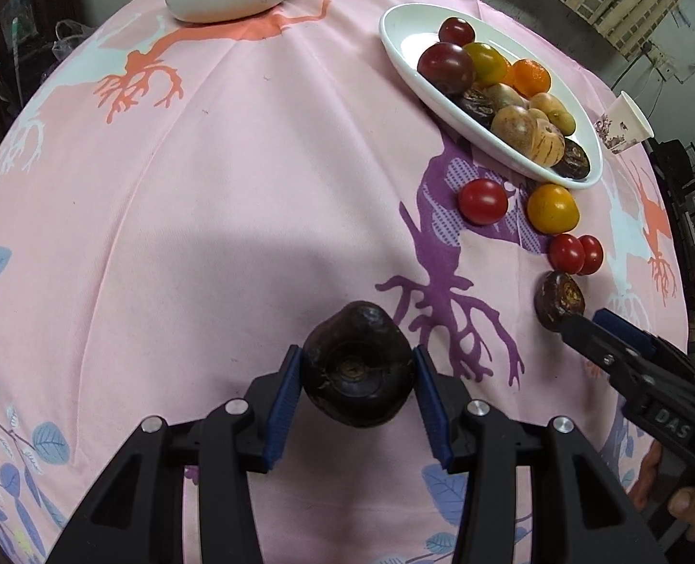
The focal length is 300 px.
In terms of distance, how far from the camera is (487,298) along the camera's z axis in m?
0.163

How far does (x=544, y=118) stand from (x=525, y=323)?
181 millimetres

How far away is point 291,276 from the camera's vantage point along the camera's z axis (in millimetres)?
144

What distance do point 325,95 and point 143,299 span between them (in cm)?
16.7

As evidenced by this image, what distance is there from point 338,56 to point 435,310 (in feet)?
0.684

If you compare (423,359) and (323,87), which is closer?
(423,359)

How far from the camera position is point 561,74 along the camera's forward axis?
0.890ft

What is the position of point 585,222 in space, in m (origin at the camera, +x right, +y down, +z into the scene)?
(0.220, -0.055, 0.204)

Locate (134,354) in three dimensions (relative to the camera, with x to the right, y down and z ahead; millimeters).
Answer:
(-107, 37, 117)

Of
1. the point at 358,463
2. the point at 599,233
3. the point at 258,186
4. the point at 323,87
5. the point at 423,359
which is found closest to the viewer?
the point at 423,359

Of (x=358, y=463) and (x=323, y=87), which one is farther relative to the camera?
(x=323, y=87)

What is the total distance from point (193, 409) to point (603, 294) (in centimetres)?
31.8

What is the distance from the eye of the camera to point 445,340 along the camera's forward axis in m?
0.148

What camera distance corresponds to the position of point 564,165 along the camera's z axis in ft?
0.606

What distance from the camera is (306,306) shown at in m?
0.142

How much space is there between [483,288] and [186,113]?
0.220 meters

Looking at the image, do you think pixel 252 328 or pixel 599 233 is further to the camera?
pixel 599 233

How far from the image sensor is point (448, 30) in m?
0.198

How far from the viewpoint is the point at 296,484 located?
120 millimetres

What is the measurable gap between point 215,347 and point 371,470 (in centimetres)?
9.8

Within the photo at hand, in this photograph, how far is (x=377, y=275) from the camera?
15.3 cm

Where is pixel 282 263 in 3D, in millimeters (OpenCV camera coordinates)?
(-32, -9, 144)

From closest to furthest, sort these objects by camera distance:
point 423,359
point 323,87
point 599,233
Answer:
1. point 423,359
2. point 323,87
3. point 599,233
